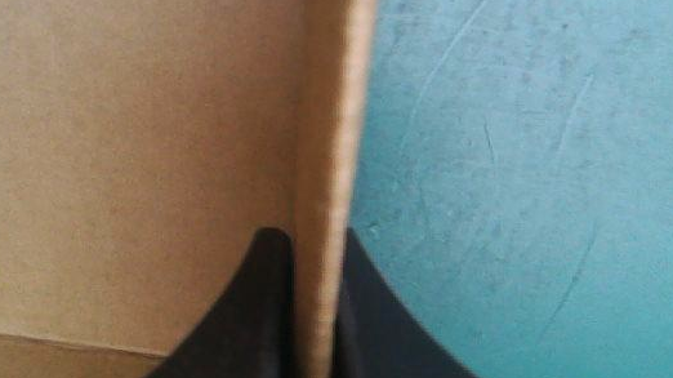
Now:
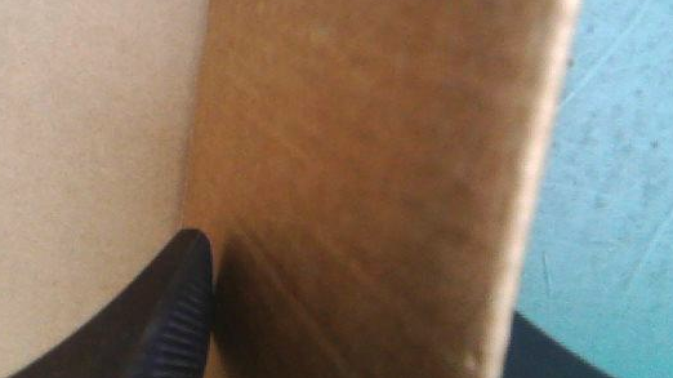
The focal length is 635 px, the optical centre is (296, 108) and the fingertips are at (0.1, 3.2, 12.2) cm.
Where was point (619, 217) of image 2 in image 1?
[543, 89]
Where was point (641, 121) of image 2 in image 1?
[551, 8]
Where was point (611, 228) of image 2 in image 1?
[538, 99]
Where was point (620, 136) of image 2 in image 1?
[536, 21]
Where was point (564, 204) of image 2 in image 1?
[497, 81]
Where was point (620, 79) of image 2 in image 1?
out of view
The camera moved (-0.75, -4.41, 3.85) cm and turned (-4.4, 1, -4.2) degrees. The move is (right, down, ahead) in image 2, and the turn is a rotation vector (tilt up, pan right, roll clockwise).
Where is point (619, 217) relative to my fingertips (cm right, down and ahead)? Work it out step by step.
Same point in image 1: (543, 89)
Lens distortion: small
Corrected for the turn = (543, 89) rotated by (4.4, -1, 4.2) degrees = (534, 58)
Shift in y = 58 - 217 = -159 px
Pixels from centre = 58 - 108 = -50 px
Depth = (focal length * move down - pixels from centre * move ahead) / shift = (635 * (-4.41) - (-50) * 3.85) / (-159) = (-2800.35 - (-192.5)) / (-159) = -2607.85 / (-159) = 16.4 cm
Right of the camera = (x - centre x) * depth / focal length = (619 - 296) * 16.4 / 635 = 8.3 cm
Down from the camera = (y - centre y) * depth / focal length = (217 - 108) * 16.4 / 635 = 2.8 cm
Offset = (right, down, depth) - fingertips = (8.3, 2.8, 16.4) - (0.1, 3.2, 12.2) = (8.2, -0.4, 4.2) cm
Between the fingers? no
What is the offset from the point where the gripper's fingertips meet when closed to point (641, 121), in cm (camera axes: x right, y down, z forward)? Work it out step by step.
Same point in image 1: (551, 8)
Lens distortion: small
Corrected for the turn = (551, 8) rotated by (4.4, -1, 4.2) degrees = (550, -23)
Shift in y = -23 - 121 = -144 px
Pixels from centre = -23 - 108 = -131 px
Depth = (focal length * move down - pixels from centre * move ahead) / shift = (635 * (-4.41) - (-131) * 3.85) / (-144) = (-2800.35 - (-504.35)) / (-144) = -2296 / (-144) = 15.9 cm
Right of the camera = (x - centre x) * depth / focal length = (641 - 296) * 15.9 / 635 = 8.6 cm
Down from the camera = (y - centre y) * depth / focal length = (121 - 108) * 15.9 / 635 = 0.3 cm
Offset = (right, down, depth) - fingertips = (8.6, 0.3, 15.9) - (0.1, 3.2, 12.2) = (8.5, -2.9, 3.7) cm
Between the fingers? no
